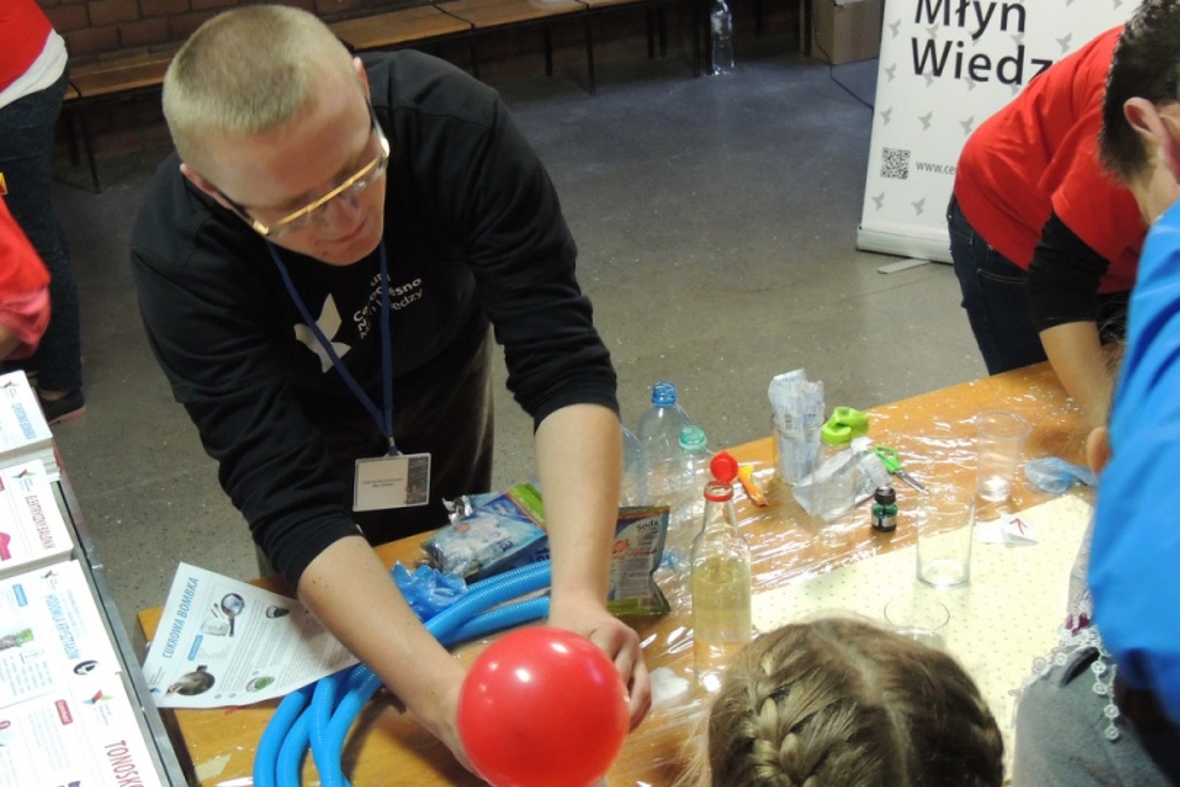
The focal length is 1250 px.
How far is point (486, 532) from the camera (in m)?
1.69
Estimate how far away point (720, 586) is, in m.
1.54
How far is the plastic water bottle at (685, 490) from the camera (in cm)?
183.1
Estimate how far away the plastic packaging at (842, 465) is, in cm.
177.5
